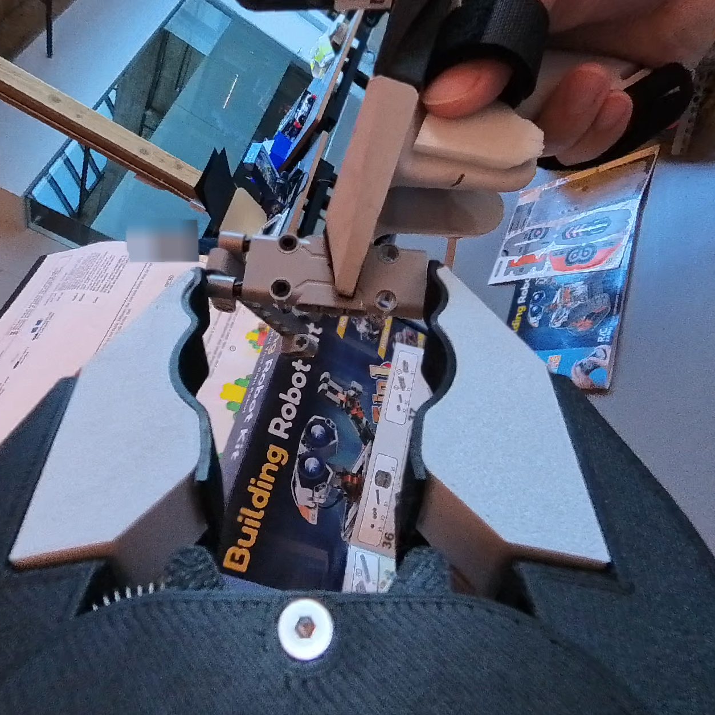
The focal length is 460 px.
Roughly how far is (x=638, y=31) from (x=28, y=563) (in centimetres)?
22.4

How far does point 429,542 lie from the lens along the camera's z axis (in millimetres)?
78

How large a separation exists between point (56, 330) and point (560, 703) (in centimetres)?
54.8

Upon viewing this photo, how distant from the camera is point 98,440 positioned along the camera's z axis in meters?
0.076

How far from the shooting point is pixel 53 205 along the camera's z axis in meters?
3.842

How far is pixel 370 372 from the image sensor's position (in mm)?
426

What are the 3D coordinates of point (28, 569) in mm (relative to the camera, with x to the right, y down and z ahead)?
(-43, 27, 60)

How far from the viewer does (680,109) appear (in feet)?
0.562

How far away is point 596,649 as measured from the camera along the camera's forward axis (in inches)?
2.29

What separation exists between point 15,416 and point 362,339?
0.342 meters

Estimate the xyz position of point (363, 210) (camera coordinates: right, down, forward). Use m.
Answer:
(0.001, -0.044, 0.132)

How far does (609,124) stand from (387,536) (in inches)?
12.72

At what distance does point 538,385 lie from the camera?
9.2 cm

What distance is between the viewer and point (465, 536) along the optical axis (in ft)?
0.231

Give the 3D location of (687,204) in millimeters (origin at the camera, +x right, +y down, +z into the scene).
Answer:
(266, -128, 388)

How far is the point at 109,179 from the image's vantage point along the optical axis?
4.139 m
